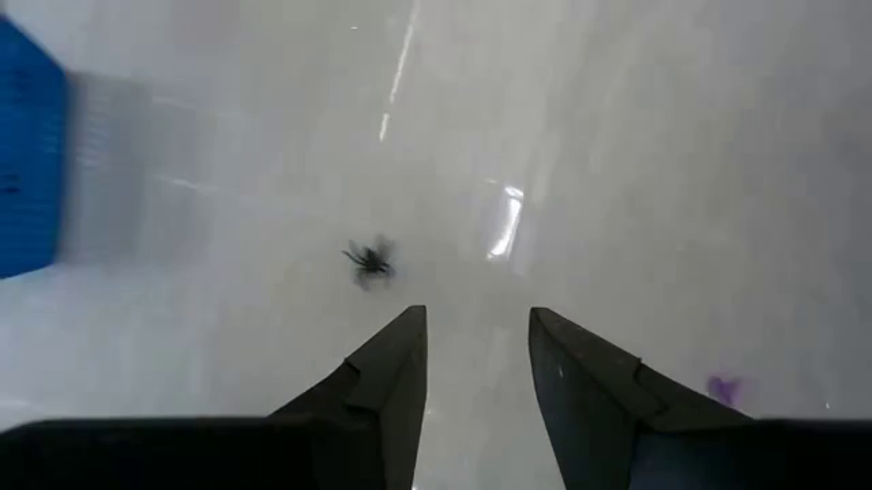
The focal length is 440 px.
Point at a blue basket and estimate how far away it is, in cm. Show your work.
Location: (32, 74)
Edges: (34, 44), (34, 270)
Apparent span = 270 - 44 = 226 px
True span ~ 12.6 cm
Distance = focal length * true span / apparent span = 440 * 12.6 / 226 = 24.5 cm
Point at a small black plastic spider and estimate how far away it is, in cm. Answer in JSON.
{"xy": [374, 267], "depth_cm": 27.3}
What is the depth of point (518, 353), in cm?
27.4
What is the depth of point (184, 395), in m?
0.271
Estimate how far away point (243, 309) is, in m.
0.272
